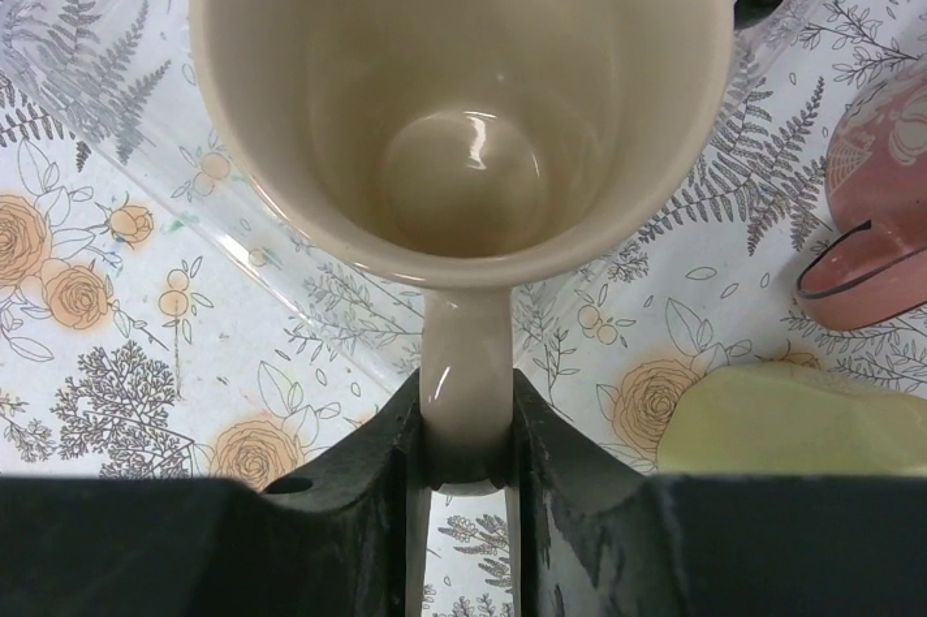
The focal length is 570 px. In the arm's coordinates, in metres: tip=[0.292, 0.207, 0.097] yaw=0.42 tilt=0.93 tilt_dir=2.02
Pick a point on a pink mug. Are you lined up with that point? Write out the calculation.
Pink mug: pixel (923, 141)
Where the gripper would land if lowered vertically: (468, 380)
Gap right in the picture ≈ 0.144 m
Gap up in the picture ≈ 0.073 m
Picture right, in the arm's axes = (cos(yaw), sin(yaw)) = (cos(0.42), sin(0.42)) = (0.913, 0.408)
Picture up, in the arm's axes = (-sin(yaw), cos(yaw)) = (-0.408, 0.913)
Move = gap right × picture right + gap up × picture up = 0.144 × (0.913, 0.408) + 0.073 × (-0.408, 0.913) = (0.102, 0.125) m
Goal = tip + move = (0.292, 0.207) + (0.102, 0.125) = (0.394, 0.332) m
Distance to move = √(0.102² + 0.125²) = 0.161 m
Lined up (within 0.02 m)? 0.161 ≥ 0.02, so no
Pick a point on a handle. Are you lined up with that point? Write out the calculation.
Handle: pixel (468, 316)
Where the gripper would land if lowered vertically: (468, 380)
Gap right in the picture ≈ 0.002 m
Gap up in the picture ≈ 0.015 m
Picture right, in the arm's axes = (cos(yaw), sin(yaw)) = (cos(0.42), sin(0.42)) = (0.913, 0.408)
Picture up, in the arm's axes = (-sin(yaw), cos(yaw)) = (-0.408, 0.913)
Move = gap right × picture right + gap up × picture up = 0.002 × (0.913, 0.408) + 0.015 × (-0.408, 0.913) = (-0.004, 0.015) m
Goal = tip + move = (0.292, 0.207) + (-0.004, 0.015) = (0.288, 0.222) m
Distance to move = √((-0.004)² + 0.015²) = 0.016 m
Lined up (within 0.02 m)? 0.016 < 0.02, so yes
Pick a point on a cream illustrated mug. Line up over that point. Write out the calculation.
Cream illustrated mug: pixel (464, 132)
Where the gripper would land if lowered vertically: (468, 380)
Gap right in the picture ≈ -0.001 m
Gap up in the picture ≈ 0.072 m
Picture right, in the arm's axes = (cos(yaw), sin(yaw)) = (cos(0.42), sin(0.42)) = (0.913, 0.408)
Picture up, in the arm's axes = (-sin(yaw), cos(yaw)) = (-0.408, 0.913)
Move = gap right × picture right + gap up × picture up = -0.001 × (0.913, 0.408) + 0.072 × (-0.408, 0.913) = (-0.030, 0.065) m
Goal = tip + move = (0.292, 0.207) + (-0.030, 0.065) = (0.262, 0.272) m
Distance to move = √((-0.030)² + 0.065²) = 0.072 m
Lined up already (within 0.02 m)? 0.072 ≥ 0.02, so no
